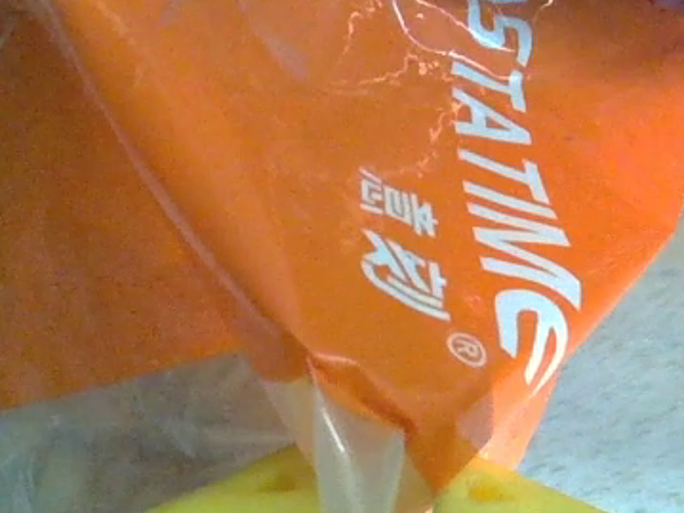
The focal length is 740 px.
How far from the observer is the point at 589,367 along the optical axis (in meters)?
0.36

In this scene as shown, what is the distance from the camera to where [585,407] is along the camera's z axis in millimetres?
356

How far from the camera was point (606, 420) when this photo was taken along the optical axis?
0.36 metres

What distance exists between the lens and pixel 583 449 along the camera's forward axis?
0.35 m

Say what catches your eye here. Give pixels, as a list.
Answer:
- orange bag (334,143)

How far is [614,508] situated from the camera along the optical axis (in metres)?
0.35

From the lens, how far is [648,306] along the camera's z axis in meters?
0.37
